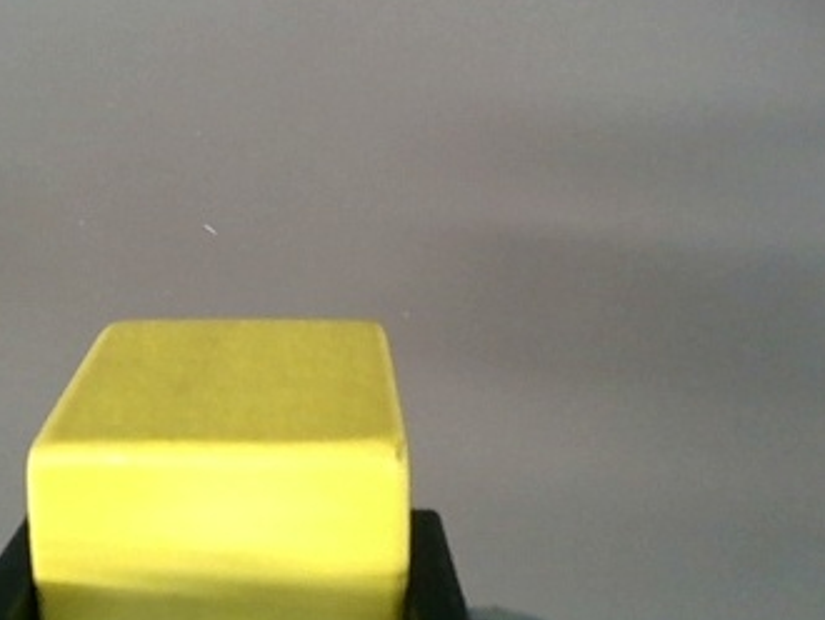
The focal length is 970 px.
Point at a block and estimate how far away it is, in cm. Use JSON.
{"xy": [216, 546], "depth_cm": 12.5}
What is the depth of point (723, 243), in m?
0.44
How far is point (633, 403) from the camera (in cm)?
46.8
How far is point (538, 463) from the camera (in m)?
0.48
